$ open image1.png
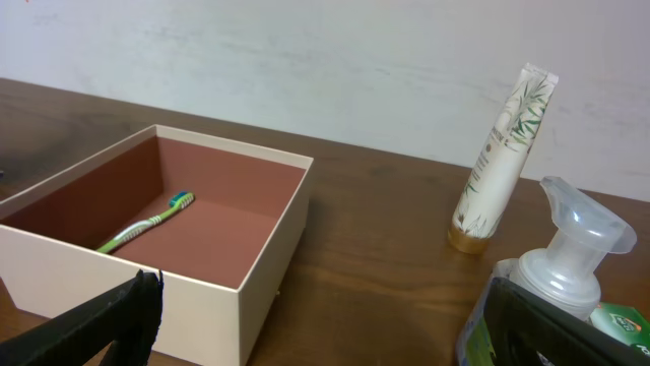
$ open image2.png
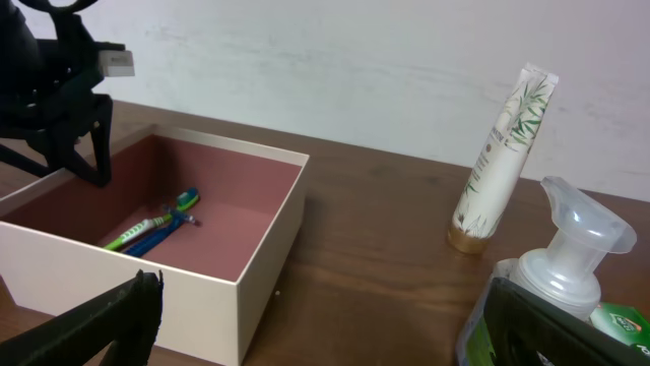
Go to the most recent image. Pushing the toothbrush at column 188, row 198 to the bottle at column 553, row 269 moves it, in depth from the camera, closer
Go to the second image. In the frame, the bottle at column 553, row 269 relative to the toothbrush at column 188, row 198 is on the right.
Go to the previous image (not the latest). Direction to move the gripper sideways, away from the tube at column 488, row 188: left.
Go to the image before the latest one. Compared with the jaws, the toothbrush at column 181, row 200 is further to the left in the image.
